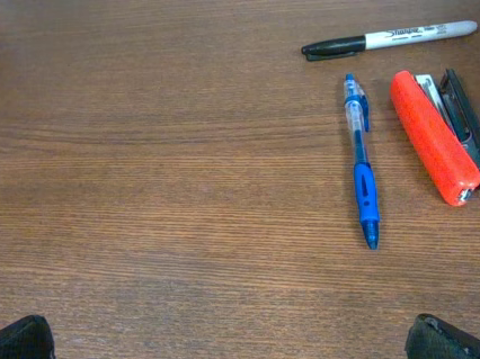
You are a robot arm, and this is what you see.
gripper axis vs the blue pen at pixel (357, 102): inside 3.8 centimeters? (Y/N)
N

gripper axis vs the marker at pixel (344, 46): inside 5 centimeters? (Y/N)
N

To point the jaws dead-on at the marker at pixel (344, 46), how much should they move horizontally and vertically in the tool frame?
right 8.9 centimeters / up 5.6 centimeters

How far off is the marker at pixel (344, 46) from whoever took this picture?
about 29.5 centimeters

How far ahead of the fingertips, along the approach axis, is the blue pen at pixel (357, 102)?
about 19.4 centimeters

